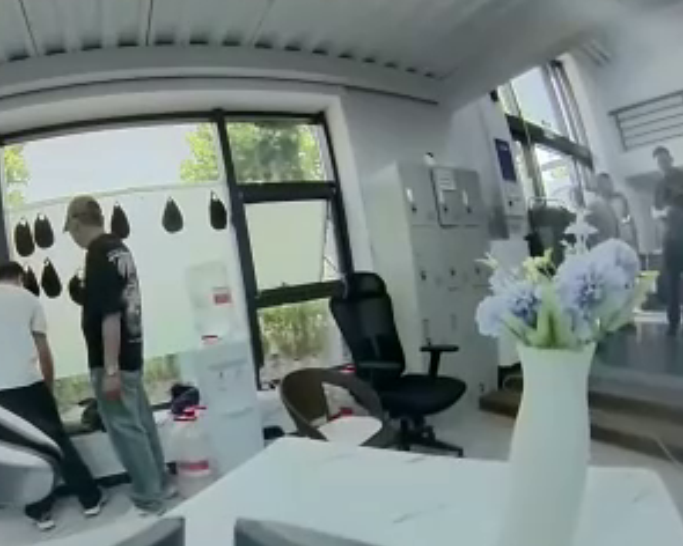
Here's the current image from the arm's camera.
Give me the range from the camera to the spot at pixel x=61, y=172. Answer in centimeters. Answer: 194.6 cm
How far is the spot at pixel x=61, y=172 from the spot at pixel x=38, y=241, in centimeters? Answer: 54.5 cm
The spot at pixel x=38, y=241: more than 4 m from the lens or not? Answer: no
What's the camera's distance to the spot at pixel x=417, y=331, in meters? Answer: 2.472 m
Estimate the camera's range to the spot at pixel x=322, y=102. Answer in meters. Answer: 2.967 m
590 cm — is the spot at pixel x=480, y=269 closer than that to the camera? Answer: yes
